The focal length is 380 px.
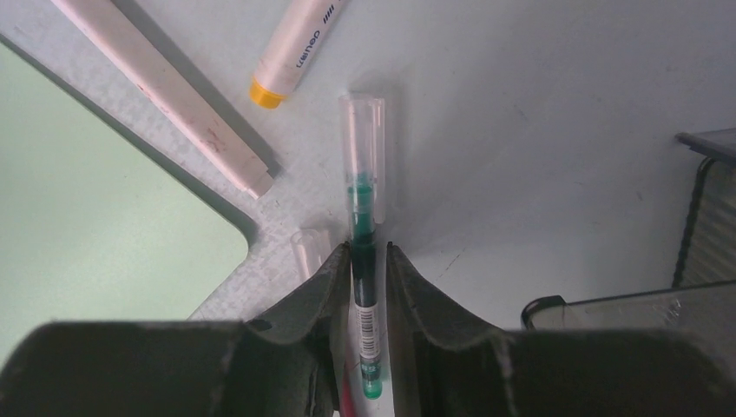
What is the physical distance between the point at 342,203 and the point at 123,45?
8.4 cm

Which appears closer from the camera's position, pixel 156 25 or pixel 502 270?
pixel 156 25

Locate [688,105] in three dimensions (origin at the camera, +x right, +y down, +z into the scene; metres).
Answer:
(0.104, -0.034, 0.121)

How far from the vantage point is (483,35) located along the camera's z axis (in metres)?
0.114

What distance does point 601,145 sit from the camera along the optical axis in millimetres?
128

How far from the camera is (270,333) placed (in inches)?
2.60

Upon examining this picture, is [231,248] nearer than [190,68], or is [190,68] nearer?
[190,68]

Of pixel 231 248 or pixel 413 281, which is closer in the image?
pixel 413 281

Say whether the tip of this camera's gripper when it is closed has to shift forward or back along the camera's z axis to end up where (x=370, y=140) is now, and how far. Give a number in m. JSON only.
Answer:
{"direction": "back", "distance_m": 0.021}

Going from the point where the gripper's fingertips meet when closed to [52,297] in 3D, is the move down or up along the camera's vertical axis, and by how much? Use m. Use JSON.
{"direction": "down", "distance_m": 0.023}

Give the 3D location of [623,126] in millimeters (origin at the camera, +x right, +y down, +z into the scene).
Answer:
(85, -28, 125)

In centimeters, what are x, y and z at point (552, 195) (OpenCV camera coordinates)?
(6.7, -0.5, 13.8)

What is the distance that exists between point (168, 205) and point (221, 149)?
0.039m

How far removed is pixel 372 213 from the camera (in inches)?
5.49

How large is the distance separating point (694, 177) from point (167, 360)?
169mm

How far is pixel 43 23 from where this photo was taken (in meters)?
0.116

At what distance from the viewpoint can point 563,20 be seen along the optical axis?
0.366 ft

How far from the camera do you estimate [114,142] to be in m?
0.132

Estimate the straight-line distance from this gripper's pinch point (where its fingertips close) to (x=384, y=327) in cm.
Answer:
4.4

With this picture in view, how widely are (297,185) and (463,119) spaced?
6.4 centimetres

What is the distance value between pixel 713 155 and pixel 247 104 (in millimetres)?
149

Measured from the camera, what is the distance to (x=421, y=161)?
0.133 metres

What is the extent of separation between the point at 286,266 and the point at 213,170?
4.8 centimetres

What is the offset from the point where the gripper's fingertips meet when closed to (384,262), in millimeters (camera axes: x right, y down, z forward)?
(7, 5, 4)

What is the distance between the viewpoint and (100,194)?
14.2cm
